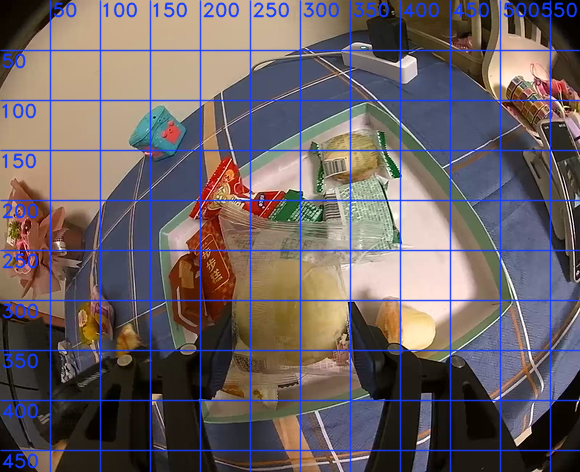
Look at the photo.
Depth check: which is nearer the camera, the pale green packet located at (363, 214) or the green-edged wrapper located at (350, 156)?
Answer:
The pale green packet
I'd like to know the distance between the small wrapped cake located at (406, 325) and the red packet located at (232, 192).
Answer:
178 mm
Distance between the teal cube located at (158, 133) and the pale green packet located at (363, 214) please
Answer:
368 mm
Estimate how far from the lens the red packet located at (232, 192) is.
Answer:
198 mm
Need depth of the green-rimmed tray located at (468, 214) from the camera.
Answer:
131 mm
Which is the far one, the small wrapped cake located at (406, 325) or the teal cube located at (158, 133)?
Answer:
The teal cube
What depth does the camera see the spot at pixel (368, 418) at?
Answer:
136 mm
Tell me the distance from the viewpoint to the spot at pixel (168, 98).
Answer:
335 mm
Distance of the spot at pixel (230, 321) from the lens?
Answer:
96 mm
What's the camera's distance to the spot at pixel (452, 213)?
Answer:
148 mm
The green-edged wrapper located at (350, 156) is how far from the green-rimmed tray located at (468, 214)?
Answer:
115 mm
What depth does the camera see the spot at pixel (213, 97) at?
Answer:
372 mm
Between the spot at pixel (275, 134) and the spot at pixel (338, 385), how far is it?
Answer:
282 mm
